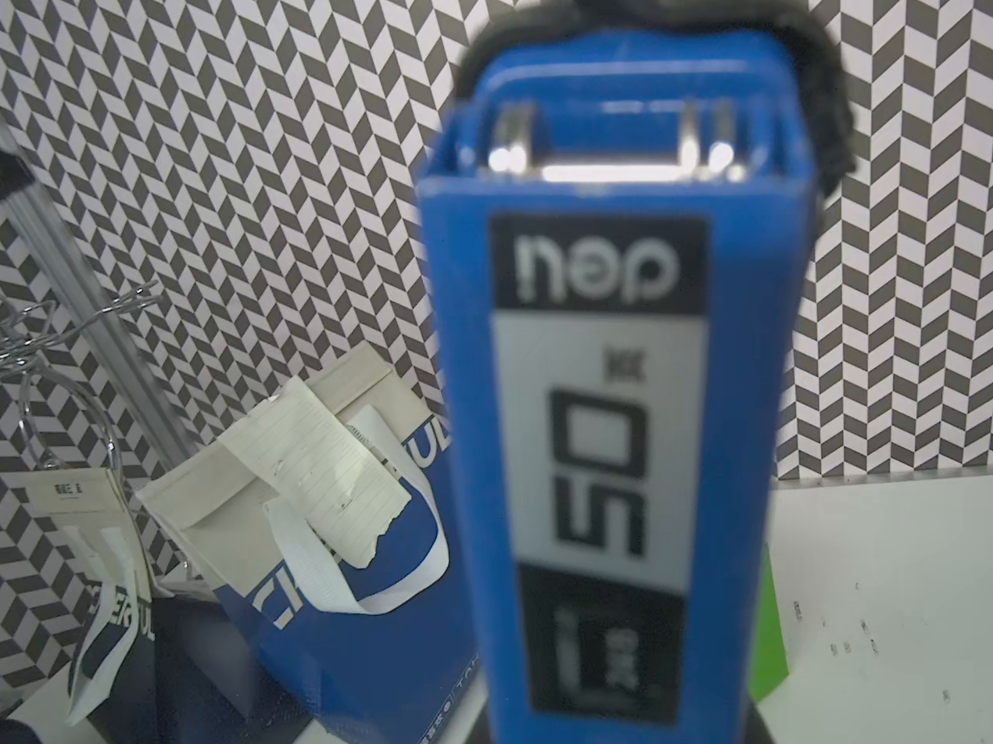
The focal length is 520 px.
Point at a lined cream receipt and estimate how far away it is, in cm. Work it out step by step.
Position in the image: (290, 441)
Opposite edges: (255, 406), (383, 533)
Size in the image = √((383 − 255)² + (533 − 406)²) = 180 px
Physical size ≈ 13.5 cm
Distance = focal length × physical size ÷ size in the image = 520 × 13.5 ÷ 180 = 39.0 cm
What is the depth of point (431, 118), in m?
0.519
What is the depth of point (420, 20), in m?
0.488
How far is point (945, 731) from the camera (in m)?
0.361
